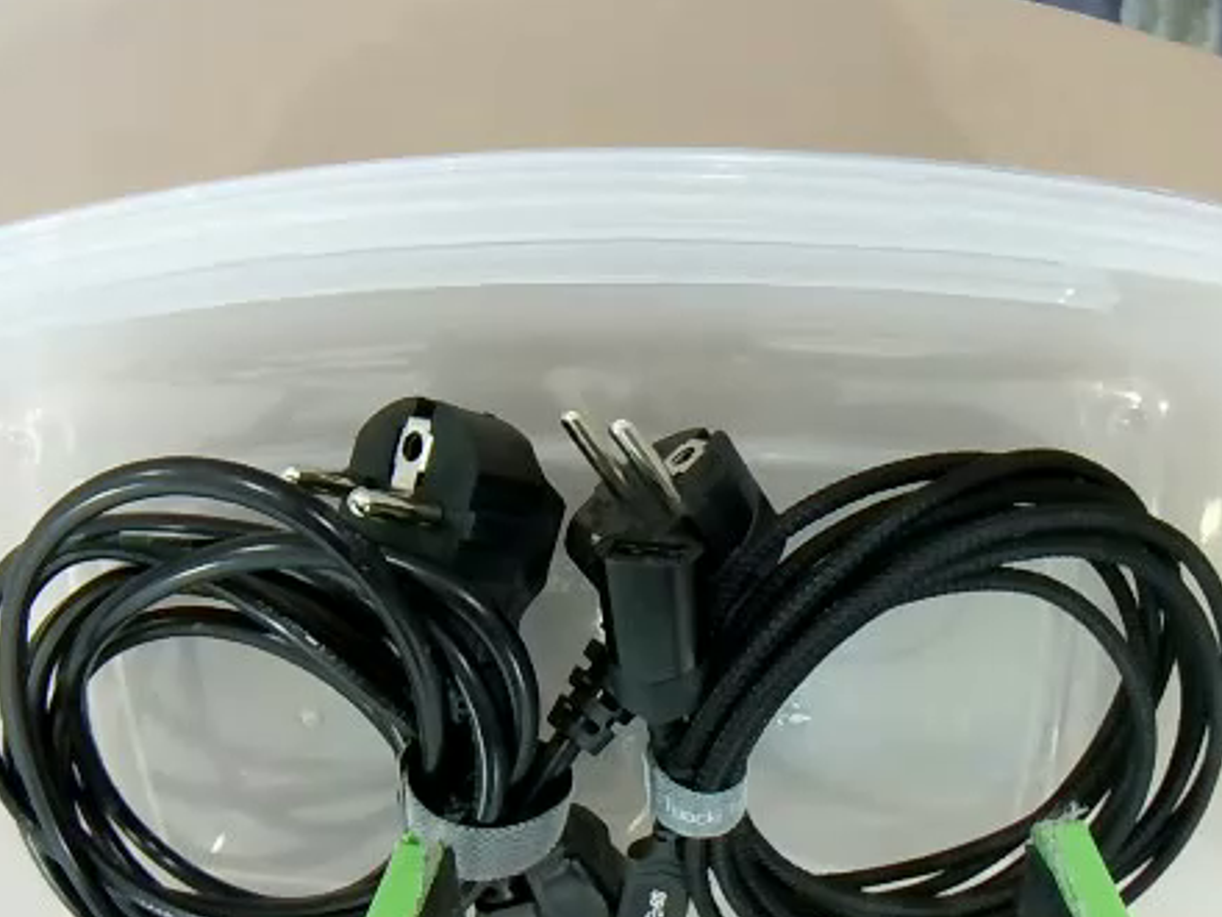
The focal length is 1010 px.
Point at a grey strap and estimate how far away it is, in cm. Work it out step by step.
Position in the image: (687, 812)
Endpoints: (648, 791), (742, 816)
Span in the image = sqrt((742 - 648)**2 + (816 - 791)**2) = 97 px
Physical span ~ 1.8 cm
Distance = focal length * physical span / span in the image = 1010 * 1.8 / 97 = 18.7 cm
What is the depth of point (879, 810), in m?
0.241
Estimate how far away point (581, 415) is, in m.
0.204
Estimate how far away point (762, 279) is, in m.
0.192
